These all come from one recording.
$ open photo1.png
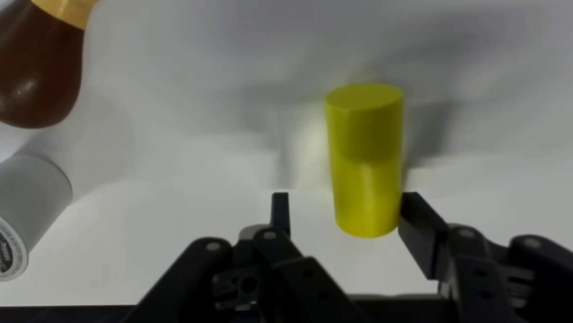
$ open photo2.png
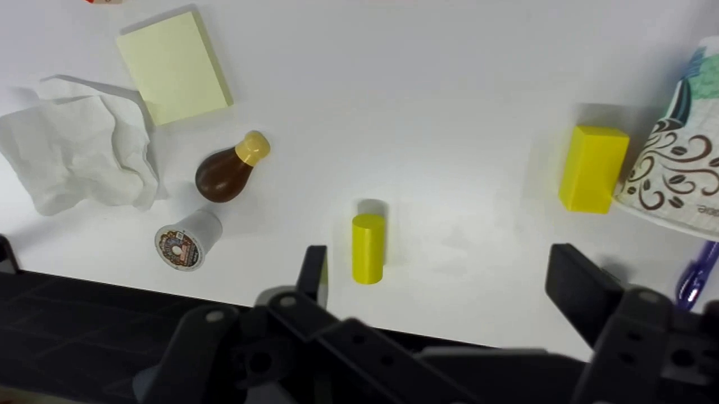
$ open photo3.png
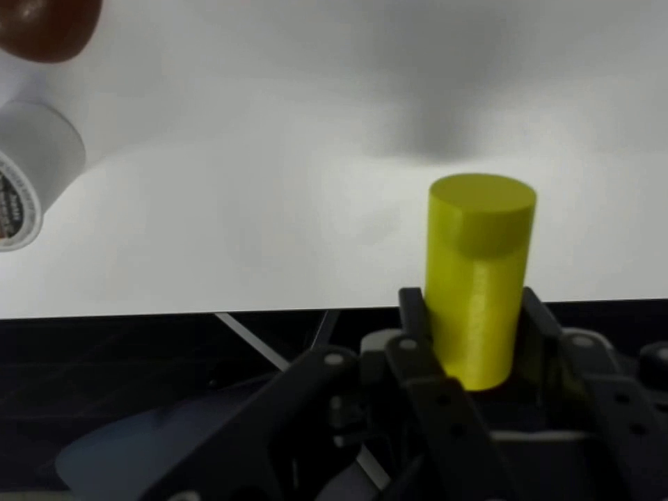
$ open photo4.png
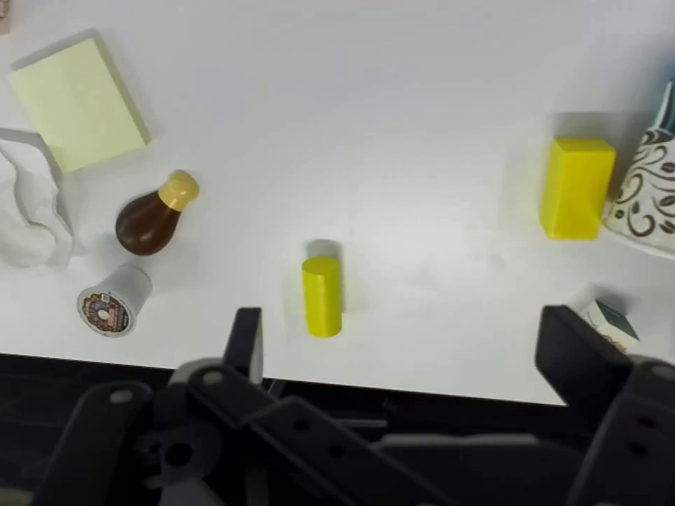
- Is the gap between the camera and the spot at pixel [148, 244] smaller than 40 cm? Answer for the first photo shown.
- Yes
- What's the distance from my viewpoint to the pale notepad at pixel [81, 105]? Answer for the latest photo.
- Around 35.2 cm
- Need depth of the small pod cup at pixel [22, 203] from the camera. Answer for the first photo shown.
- Around 16.0 cm
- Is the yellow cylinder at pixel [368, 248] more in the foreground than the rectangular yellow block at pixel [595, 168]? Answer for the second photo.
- No
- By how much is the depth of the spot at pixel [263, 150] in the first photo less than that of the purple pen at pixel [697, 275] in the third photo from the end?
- 16.3 cm
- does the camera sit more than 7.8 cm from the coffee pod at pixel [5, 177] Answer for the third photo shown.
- Yes
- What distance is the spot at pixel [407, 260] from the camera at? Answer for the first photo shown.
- Around 21.0 cm
